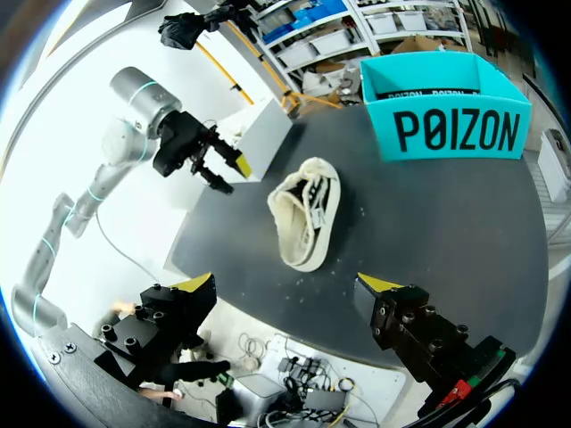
### Can you tell if pixel (336,326) is closer to the camera than pixel (338,369)?
A: Yes
B: No
A

### From the camera, how far is pixel (397,154)?
A: 671 mm
B: 345 mm
C: 1306 mm
B

### Which is the closer of the two, pixel (328,178) or pixel (167,70)?
A: pixel (328,178)
B: pixel (167,70)
A

### the depth at pixel (220,278)?
A: 221 mm
B: 473 mm
B

### Report the point-to-point distance between pixel (303,93) and pixel (338,369).
A: 1828 mm
B: 5014 mm
C: 3028 mm
C

### Let me know the depth of pixel (303,93).
A: 6840 mm
B: 4016 mm
C: 2358 mm
C

### How far does pixel (336,326) sit from pixel (167,70)?
A: 2218 mm
B: 3365 mm
A

